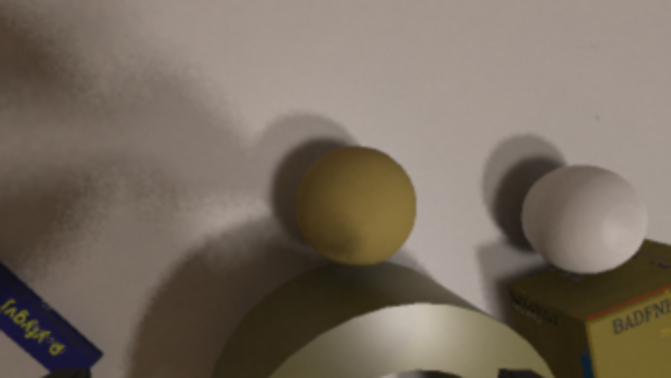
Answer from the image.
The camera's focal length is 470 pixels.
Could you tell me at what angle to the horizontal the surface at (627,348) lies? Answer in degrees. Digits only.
0
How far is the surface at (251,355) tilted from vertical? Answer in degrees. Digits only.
0
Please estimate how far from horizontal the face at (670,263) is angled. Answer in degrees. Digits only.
90
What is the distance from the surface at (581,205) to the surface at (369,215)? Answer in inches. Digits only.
3
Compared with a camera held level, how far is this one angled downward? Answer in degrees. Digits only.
72
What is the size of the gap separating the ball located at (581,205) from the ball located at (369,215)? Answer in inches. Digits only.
2
